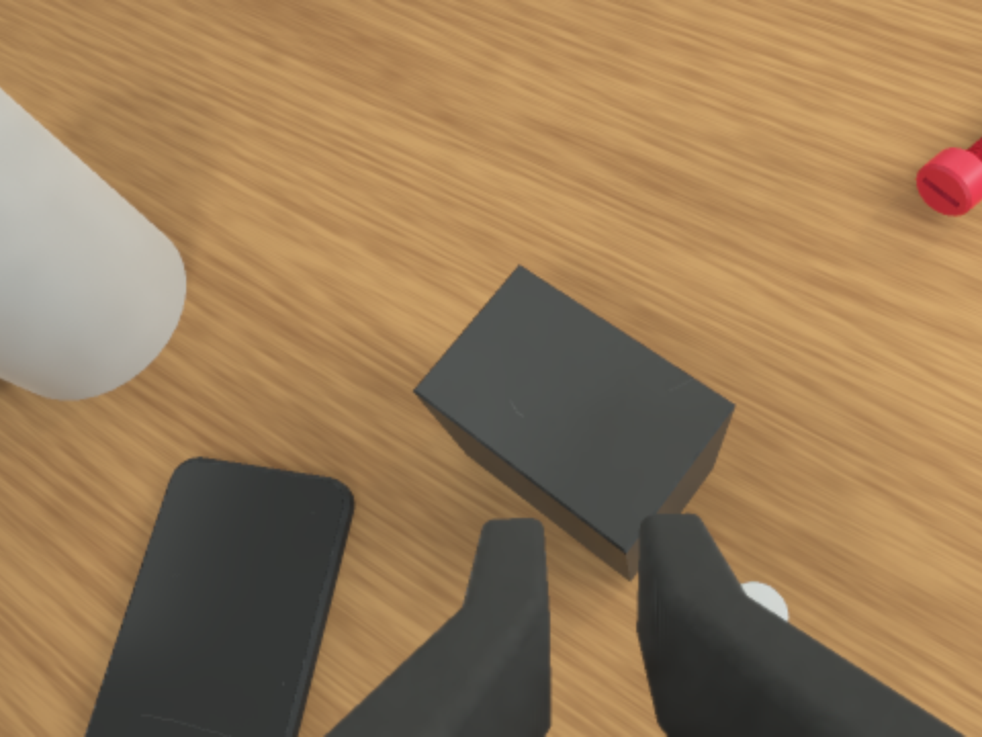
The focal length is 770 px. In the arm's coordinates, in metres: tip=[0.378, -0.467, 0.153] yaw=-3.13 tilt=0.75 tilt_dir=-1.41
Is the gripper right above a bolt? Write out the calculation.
Bolt: at (970, 168)
Spot straight below the gripper: (619, 624)
Offset right in the image: about 0.133 m
Offset up in the image: about 0.144 m
Image right, in the arm's axes = (cos(yaw), sin(yaw)) = (cos(-3.13), sin(-3.13)) = (-1.000, -0.012)
Image up, in the arm's axes = (-sin(yaw), cos(yaw)) = (0.012, -1.000)
Move = offset right * image right + offset up * image up = 0.133 * (-1.000, -0.012) + 0.144 * (0.012, -1.000) = (-0.131, -0.146) m
Goal = tip + move = (0.378, -0.467) + (-0.131, -0.146) = (0.247, -0.613) m
Distance to move = sqrt((-0.131)^2 + (-0.146)^2) = 0.196 m
Lined up (within 0.02 m)? 0.196 >= 0.02, so no
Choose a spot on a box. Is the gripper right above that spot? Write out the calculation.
Box: at (575, 416)
Spot straight below the gripper: (619, 624)
Offset right in the image: about -0.005 m
Offset up in the image: about 0.049 m
Image right, in the arm's axes = (cos(yaw), sin(yaw)) = (cos(-3.13), sin(-3.13)) = (-1.000, -0.012)
Image up, in the arm's axes = (-sin(yaw), cos(yaw)) = (0.012, -1.000)
Move = offset right * image right + offset up * image up = -0.005 * (-1.000, -0.012) + 0.049 * (0.012, -1.000) = (0.006, -0.049) m
Goal = tip + move = (0.378, -0.467) + (0.006, -0.049) = (0.384, -0.516) m
Distance to move = sqrt(0.006^2 + (-0.049)^2) = 0.049 m
Lined up (within 0.02 m)? 0.049 >= 0.02, so no
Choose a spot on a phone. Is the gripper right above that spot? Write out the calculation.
Phone: at (228, 604)
Spot straight below the gripper: (619, 624)
Offset right in the image: about -0.134 m
Offset up in the image: about 0.011 m
Image right, in the arm's axes = (cos(yaw), sin(yaw)) = (cos(-3.13), sin(-3.13)) = (-1.000, -0.012)
Image up, in the arm's axes = (-sin(yaw), cos(yaw)) = (0.012, -1.000)
Move = offset right * image right + offset up * image up = -0.134 * (-1.000, -0.012) + 0.011 * (0.012, -1.000) = (0.134, -0.009) m
Goal = tip + move = (0.378, -0.467) + (0.134, -0.009) = (0.512, -0.476) m
Distance to move = sqrt(0.134^2 + (-0.009)^2) = 0.134 m
Lined up (within 0.02 m)? 0.134 >= 0.02, so no
